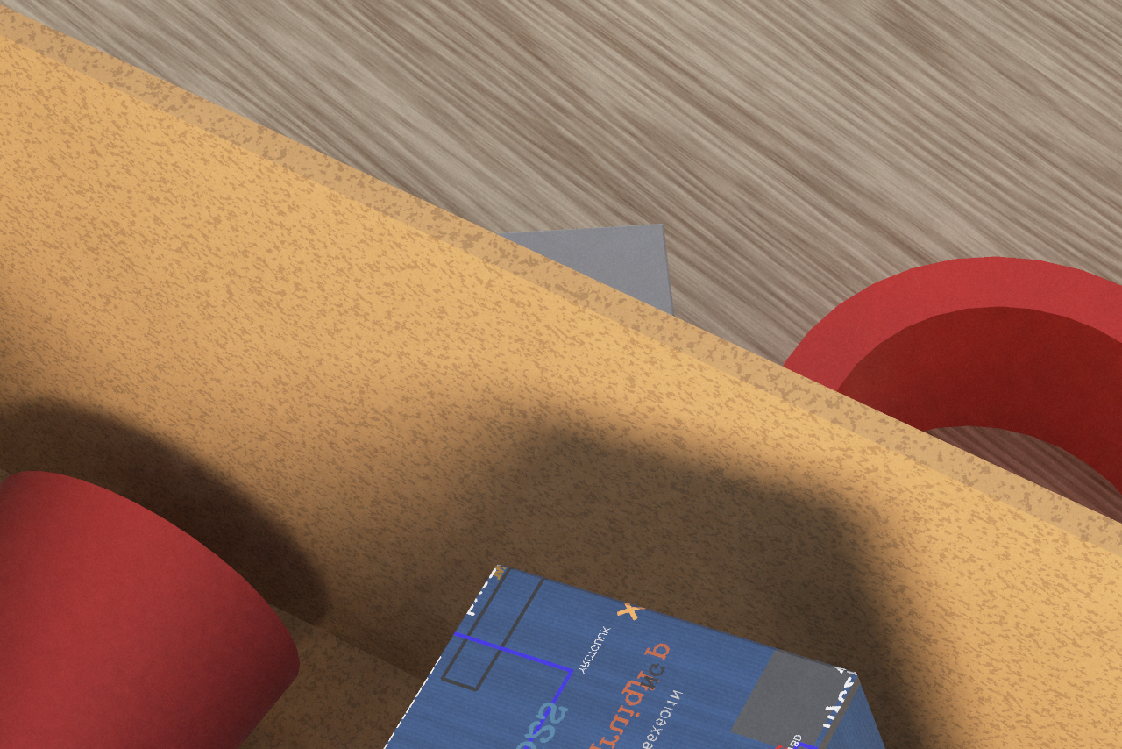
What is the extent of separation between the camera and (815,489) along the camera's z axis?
0.497m

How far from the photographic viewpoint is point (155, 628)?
1.889ft

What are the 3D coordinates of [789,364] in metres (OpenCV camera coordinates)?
(0.045, -0.002, 0.625)

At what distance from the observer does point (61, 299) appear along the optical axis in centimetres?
58.0

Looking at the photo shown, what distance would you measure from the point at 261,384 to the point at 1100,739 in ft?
0.524

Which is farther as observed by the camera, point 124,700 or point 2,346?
point 2,346

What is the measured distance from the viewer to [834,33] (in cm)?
72.6

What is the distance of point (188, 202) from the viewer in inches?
20.68

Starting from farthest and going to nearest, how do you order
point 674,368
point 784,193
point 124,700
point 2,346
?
1. point 784,193
2. point 2,346
3. point 124,700
4. point 674,368

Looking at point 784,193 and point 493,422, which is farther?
point 784,193

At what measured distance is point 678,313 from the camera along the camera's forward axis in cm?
68.7

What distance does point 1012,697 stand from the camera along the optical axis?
0.520m

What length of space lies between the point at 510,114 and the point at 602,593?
17.7cm

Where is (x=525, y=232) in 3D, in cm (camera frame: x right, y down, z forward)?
(-0.7, -2.8, 64.3)

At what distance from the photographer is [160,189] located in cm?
52.6

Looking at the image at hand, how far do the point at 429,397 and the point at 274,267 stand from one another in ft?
0.114

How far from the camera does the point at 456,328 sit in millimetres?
514

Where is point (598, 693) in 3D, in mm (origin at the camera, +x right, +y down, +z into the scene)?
(5, 46, 460)

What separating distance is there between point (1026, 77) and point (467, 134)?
127mm

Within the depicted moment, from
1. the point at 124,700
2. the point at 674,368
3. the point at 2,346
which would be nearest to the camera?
the point at 674,368

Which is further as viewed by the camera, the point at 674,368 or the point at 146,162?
the point at 146,162

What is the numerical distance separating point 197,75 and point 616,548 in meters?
0.214

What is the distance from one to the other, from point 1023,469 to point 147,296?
204mm
